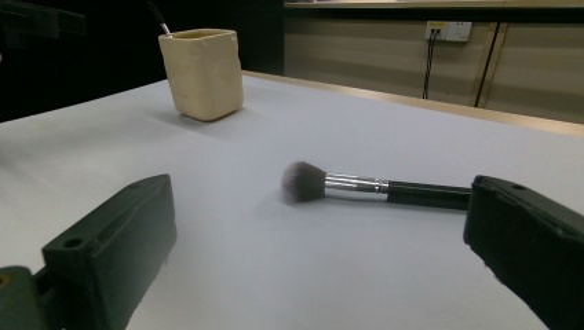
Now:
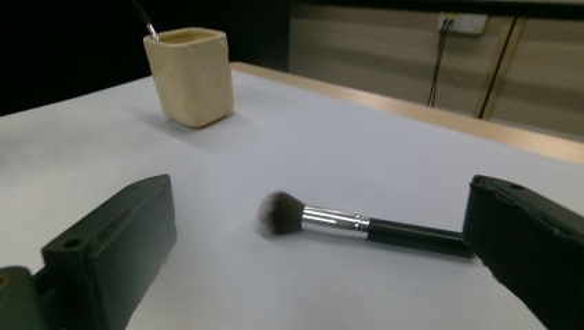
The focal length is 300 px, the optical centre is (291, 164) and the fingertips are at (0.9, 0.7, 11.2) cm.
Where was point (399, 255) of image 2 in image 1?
[419, 212]
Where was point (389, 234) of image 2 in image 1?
[408, 194]
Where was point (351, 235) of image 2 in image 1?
[372, 198]
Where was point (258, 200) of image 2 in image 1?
[279, 172]
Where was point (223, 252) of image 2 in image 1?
[250, 218]
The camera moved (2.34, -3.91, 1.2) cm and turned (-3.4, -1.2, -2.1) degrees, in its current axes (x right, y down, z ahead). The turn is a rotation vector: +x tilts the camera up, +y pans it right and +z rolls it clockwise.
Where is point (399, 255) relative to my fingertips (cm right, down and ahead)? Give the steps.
Match in image 1: (419, 212)
Lens distortion: small
Without the rotation = (419, 212) rotated by (3.4, 1.2, 2.1) degrees = (424, 199)
Disparity in y = 199 − 255 = -56 px
Pixels from centre = 199 − 164 = 35 px
Depth = (focal length × move down − pixels from centre × move ahead) ÷ disparity = (300 × (-3.91) − 35 × 1.2) ÷ (-56) = (-1173 − 42) ÷ (-56) = -1215 ÷ (-56) = 21.7 cm
Right of the camera = (x − centre x) × depth ÷ focal length = (399 − 291) × 21.7 ÷ 300 = 7.8 cm
Down from the camera = (y − centre y) × depth ÷ focal length = (255 − 164) × 21.7 ÷ 300 = 6.6 cm
From the fingertips = (right, down, depth) − fingertips = (7.8, 6.6, 21.7) − (0.9, 0.7, 11.2) = (6.9, 5.9, 10.5) cm
Between the fingers? no
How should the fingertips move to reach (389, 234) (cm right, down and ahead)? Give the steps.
Match in image 1: (408, 194)
Lens distortion: small
Without the rotation = (408, 194) rotated by (3.4, 1.2, 2.1) degrees = (414, 181)
Disparity in y = 181 − 234 = -53 px
Pixels from centre = 181 − 164 = 17 px
Depth = (focal length × move down − pixels from centre × move ahead) ÷ disparity = (300 × (-3.91) − 17 × 1.2) ÷ (-53) = (-1173 − 20.4) ÷ (-53) = -1193.4 ÷ (-53) = 22.5 cm
Right of the camera = (x − centre x) × depth ÷ focal length = (389 − 291) × 22.5 ÷ 300 = 7.3 cm
Down from the camera = (y − centre y) × depth ÷ focal length = (234 − 164) × 22.5 ÷ 300 = 5.2 cm
From the fingertips = (right, down, depth) − fingertips = (7.3, 5.2, 22.5) − (0.9, 0.7, 11.2) = (6.4, 4.5, 11.3) cm
Between the fingers? no
